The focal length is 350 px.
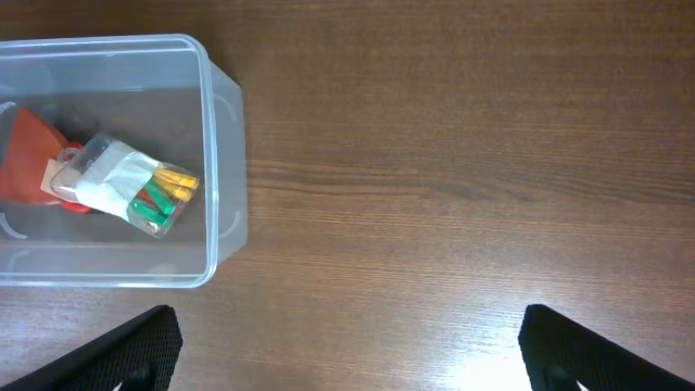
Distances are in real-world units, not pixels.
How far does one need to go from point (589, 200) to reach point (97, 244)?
1.640ft

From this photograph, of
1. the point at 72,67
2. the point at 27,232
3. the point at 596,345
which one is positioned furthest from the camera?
the point at 27,232

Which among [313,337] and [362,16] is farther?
[313,337]

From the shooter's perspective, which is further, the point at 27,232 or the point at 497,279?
the point at 27,232

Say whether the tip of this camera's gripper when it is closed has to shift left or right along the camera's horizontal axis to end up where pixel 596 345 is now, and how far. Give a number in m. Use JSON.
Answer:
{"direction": "right", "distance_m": 0.049}

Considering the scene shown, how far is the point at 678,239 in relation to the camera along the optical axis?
1.051ft

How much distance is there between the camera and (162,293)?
37.2 centimetres

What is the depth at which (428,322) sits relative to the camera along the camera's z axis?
347 mm

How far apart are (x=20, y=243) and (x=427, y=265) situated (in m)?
0.442

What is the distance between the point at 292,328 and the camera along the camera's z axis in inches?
14.21

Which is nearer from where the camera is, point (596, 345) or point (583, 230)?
point (596, 345)

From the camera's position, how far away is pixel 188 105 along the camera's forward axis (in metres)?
0.357

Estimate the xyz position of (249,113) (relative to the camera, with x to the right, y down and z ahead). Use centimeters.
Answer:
(-9.5, -8.1, 35.2)

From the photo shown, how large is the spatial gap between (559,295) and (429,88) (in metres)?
0.233

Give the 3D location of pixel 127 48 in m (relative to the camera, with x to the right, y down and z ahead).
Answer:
(-0.162, -0.109, 0.261)

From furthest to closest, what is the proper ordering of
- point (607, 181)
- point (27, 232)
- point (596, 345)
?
point (27, 232)
point (607, 181)
point (596, 345)

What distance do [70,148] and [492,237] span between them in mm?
426

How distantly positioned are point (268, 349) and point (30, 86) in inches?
14.08

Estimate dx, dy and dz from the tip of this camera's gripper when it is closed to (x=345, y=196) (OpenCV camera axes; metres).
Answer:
(0.002, -0.033, 0.253)

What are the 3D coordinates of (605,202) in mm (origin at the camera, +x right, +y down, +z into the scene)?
(243, 8, 325)

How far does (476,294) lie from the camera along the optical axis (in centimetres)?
34.1

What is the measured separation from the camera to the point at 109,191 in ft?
1.079

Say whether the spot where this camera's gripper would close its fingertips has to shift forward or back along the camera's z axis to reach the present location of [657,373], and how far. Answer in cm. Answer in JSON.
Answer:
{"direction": "back", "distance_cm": 3.6}

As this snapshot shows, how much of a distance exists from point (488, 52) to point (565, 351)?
0.314 metres

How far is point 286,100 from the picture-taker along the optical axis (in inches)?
13.69

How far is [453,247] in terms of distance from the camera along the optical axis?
1.116 feet

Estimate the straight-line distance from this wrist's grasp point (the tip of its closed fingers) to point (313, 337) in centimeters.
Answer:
28.9
